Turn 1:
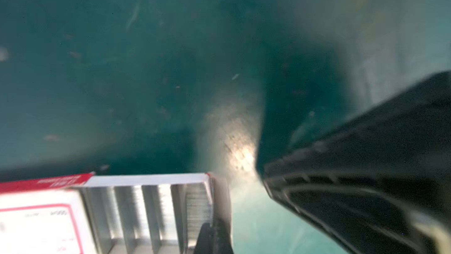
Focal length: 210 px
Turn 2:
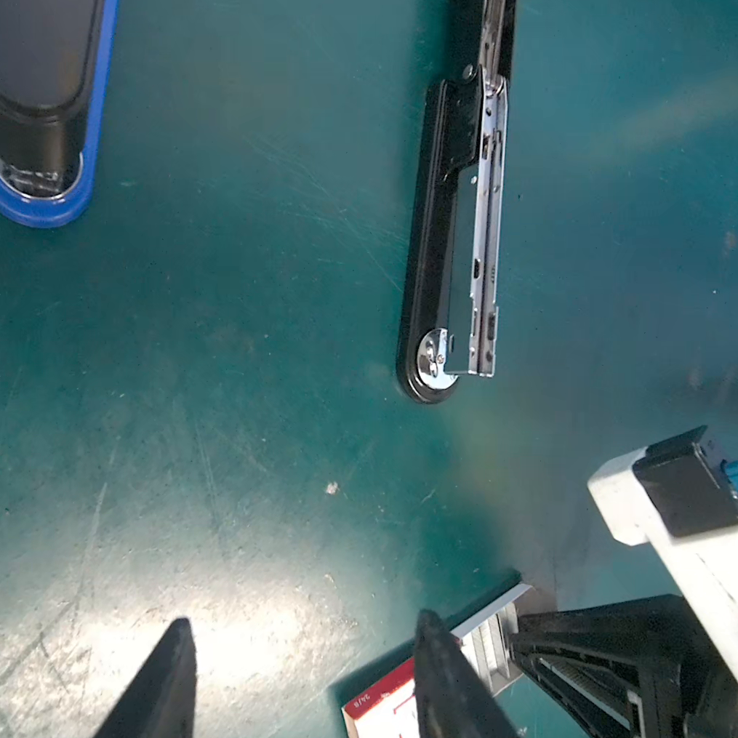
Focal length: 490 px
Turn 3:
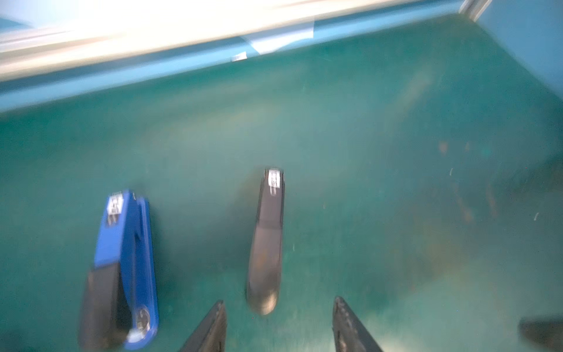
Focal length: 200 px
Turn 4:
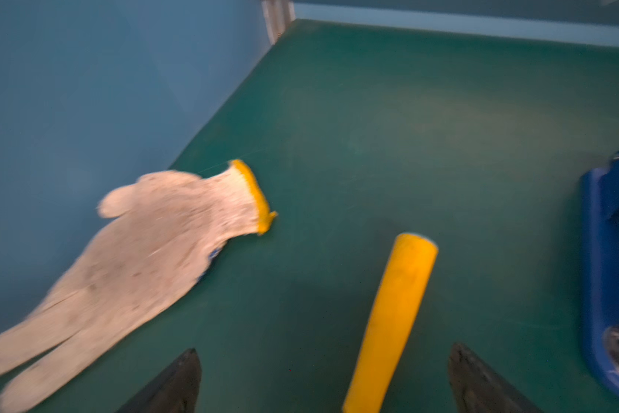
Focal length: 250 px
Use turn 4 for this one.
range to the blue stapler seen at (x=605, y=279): 6 inches
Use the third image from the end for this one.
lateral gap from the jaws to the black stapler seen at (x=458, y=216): Right by 3 inches
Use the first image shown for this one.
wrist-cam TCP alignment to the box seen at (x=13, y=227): Left by 4 inches, then down by 0 inches
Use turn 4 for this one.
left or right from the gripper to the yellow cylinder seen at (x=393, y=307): Right
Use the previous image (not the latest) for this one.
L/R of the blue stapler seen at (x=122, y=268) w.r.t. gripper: Left
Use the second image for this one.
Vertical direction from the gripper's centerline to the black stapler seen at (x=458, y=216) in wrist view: Up
